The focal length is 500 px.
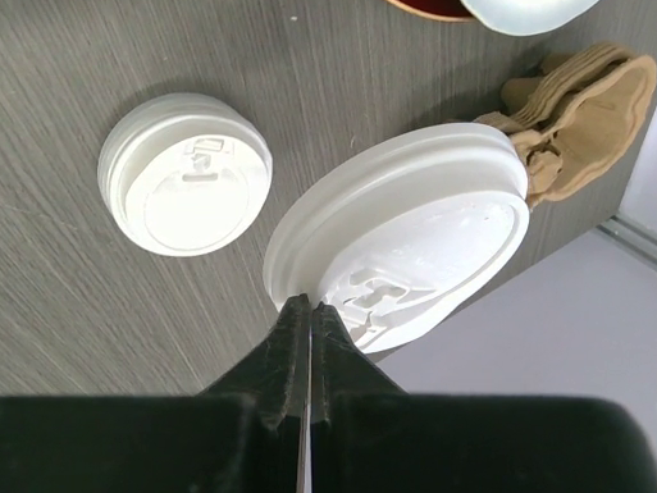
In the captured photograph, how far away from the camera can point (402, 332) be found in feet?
0.585

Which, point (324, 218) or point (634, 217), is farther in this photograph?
point (634, 217)

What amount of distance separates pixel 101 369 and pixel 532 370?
1.449ft

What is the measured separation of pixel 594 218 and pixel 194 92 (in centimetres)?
54.9

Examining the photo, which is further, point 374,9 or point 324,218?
point 374,9

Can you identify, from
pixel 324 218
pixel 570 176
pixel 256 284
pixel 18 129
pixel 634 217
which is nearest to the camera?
pixel 324 218

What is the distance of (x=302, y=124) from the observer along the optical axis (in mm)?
313

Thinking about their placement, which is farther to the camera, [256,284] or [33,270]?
[256,284]

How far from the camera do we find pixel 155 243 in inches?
10.54

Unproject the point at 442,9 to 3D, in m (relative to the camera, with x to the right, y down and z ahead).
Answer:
(0.066, -0.136, 0.289)

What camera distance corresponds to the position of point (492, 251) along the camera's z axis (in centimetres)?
16.1

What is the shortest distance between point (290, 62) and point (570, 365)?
0.463m

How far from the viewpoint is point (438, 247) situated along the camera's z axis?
148 millimetres

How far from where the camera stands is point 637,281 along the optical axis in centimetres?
62.6

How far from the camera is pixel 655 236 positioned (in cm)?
65.3

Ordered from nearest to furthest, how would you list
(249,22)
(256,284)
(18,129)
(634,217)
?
(18,129)
(249,22)
(256,284)
(634,217)

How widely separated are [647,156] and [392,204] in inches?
24.47

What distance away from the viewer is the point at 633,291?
2.021ft

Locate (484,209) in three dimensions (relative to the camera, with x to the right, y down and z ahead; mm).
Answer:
(43, -10, 138)

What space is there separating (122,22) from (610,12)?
1.259ft

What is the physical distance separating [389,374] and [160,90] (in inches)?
16.40

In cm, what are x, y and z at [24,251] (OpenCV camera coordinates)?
(-16.2, 0.3, 26.3)

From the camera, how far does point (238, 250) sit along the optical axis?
0.344 meters
